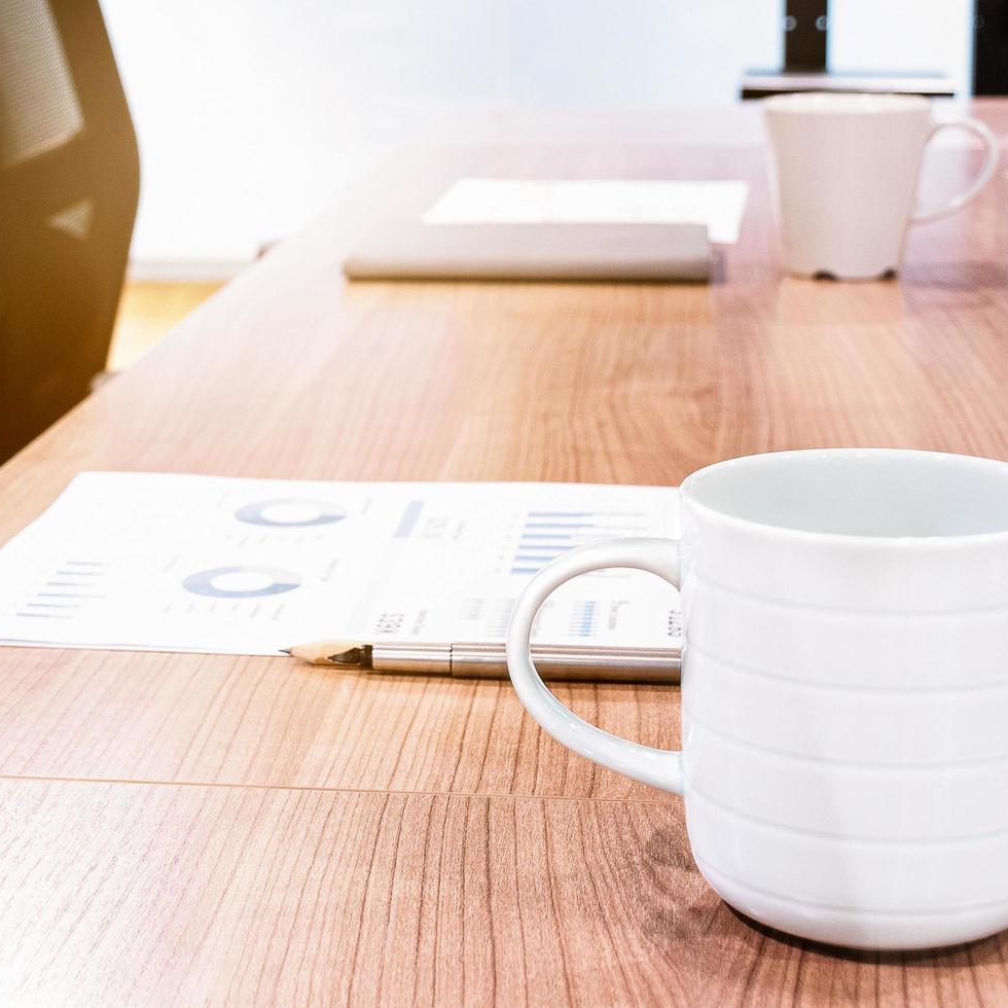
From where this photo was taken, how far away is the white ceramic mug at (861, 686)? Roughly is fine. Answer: It's about 64 centimeters away.
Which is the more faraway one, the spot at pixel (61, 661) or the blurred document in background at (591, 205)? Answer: My answer is the blurred document in background at (591, 205).
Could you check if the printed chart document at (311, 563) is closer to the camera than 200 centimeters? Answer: Yes
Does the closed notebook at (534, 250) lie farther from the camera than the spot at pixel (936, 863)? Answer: Yes
